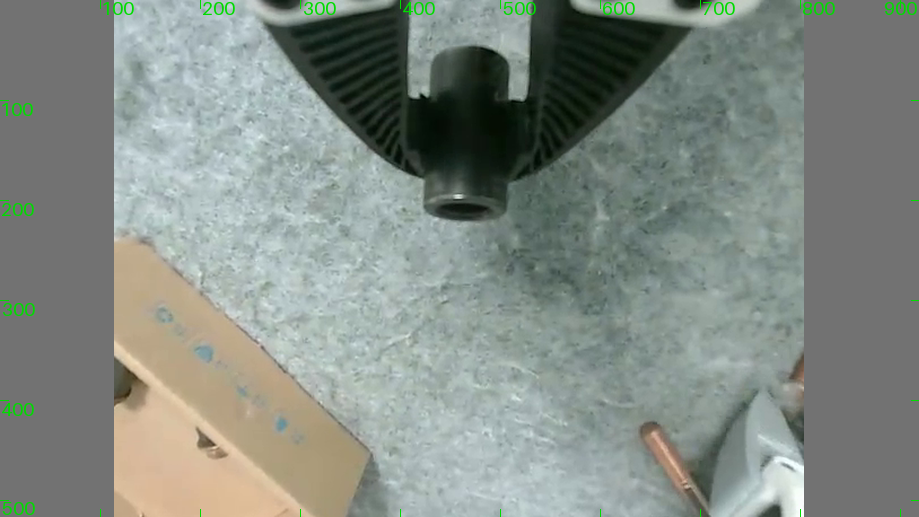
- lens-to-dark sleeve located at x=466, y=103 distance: 10.7cm
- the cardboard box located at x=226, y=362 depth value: 21.6cm
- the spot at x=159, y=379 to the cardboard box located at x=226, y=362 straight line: 3.1cm
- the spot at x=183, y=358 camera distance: 20.1cm
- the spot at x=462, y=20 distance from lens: 17.6cm
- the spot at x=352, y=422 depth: 24.5cm
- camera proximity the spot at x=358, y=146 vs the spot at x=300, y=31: the spot at x=300, y=31
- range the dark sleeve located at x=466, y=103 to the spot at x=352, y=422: 18.6cm
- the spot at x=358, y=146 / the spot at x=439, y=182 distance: 9.9cm
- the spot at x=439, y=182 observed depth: 10.7cm
